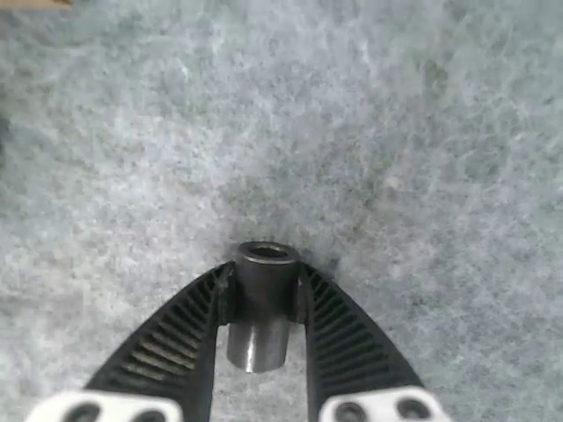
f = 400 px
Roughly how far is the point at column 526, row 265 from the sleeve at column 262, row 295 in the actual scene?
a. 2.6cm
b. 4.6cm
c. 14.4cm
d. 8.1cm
d

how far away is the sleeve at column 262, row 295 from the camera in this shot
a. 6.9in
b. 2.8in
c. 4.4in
c

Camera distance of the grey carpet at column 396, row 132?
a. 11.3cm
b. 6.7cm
a

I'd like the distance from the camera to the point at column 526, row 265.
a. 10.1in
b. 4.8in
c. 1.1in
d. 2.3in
b

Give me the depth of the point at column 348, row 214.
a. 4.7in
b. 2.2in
a

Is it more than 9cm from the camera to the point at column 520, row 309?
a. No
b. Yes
b

